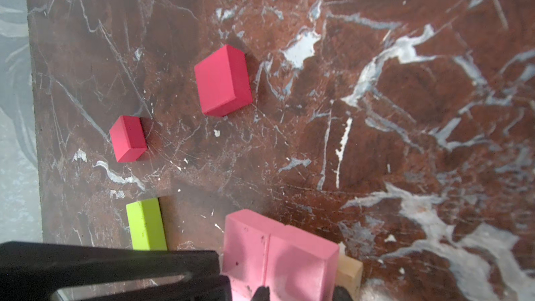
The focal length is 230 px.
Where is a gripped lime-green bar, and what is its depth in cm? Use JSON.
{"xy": [143, 211], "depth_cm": 19.4}
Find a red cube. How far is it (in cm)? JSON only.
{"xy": [220, 72], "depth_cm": 13.2}
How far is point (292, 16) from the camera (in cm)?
12.2
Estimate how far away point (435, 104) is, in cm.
9.1
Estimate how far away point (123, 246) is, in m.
0.253
